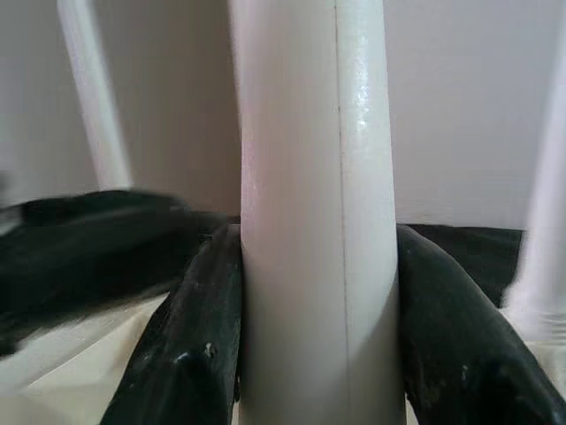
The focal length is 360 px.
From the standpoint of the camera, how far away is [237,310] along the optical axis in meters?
0.067

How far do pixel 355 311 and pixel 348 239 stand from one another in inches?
0.52

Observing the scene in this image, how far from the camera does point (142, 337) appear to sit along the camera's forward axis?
2.43 inches

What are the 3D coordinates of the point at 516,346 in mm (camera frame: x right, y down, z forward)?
(37, 22, 56)

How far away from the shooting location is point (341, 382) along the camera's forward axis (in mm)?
65

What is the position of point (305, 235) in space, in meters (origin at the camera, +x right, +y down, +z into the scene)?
(0.004, 0.005, 0.067)

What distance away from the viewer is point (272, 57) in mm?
71

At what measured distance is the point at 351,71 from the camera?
0.070 m

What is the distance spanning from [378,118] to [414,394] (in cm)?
5.2

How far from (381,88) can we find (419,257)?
36mm

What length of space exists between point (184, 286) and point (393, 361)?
1.64 inches

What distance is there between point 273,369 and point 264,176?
0.122 ft

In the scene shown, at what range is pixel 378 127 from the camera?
2.84 inches

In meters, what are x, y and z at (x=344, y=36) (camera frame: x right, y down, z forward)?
(0.012, -0.033, 0.069)

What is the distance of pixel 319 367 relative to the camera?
65 mm

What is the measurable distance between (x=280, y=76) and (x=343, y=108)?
0.014 m

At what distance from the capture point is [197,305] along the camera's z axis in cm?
6.1

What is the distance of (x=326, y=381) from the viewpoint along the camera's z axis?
0.212 feet
